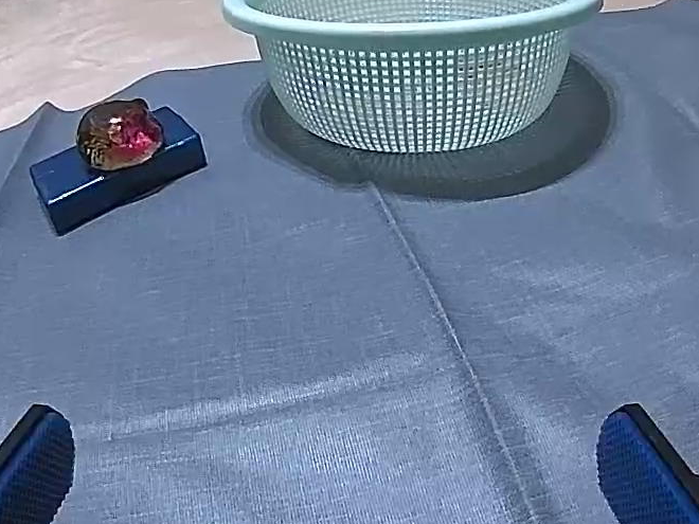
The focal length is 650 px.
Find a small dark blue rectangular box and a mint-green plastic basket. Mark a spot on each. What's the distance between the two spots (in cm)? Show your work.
Small dark blue rectangular box: at (94, 197), depth ≈ 31.9 cm
Mint-green plastic basket: at (413, 58), depth ≈ 27.0 cm
Difference in the image plane ≈ 16.6 cm
Depth difference = 31.9 - 27.0 = 4.9 cm
Distance = sqrt(difference in the image plane^2 + depth difference^2) = sqrt(16.6^2 + 4.9^2) = 17.3 cm
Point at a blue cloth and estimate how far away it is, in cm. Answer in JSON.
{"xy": [334, 387], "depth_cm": 21.0}
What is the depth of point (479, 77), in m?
0.281
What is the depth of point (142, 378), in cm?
22.3
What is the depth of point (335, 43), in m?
0.270
